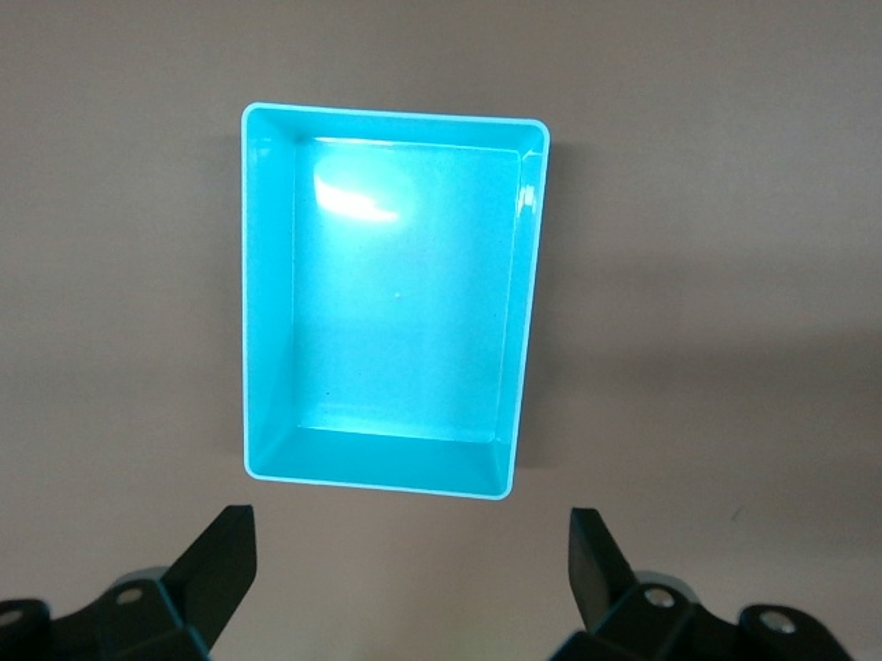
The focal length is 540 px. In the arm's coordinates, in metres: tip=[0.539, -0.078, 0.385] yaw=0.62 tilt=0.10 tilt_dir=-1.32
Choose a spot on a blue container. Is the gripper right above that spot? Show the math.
Blue container: pixel (390, 223)
Where the gripper would land: (448, 329)
Error right in the image ≈ -0.054 m
Error up in the image ≈ 0.106 m
Image right, in the arm's axes = (cos(yaw), sin(yaw)) = (cos(0.62), sin(0.62)) = (0.814, 0.581)
Image up, in the arm's axes = (-sin(yaw), cos(yaw)) = (-0.581, 0.814)
Move = error right × image right + error up × image up = -0.054 × (0.814, 0.581) + 0.106 × (-0.581, 0.814) = (-0.106, 0.055) m
New position = tip + move = (0.539, -0.078) + (-0.106, 0.055) = (0.433, -0.023) m
Length of the move = √((-0.106)² + 0.055²) = 0.119 m
Lined up (within 0.02 m)? 0.119 ≥ 0.02, so no
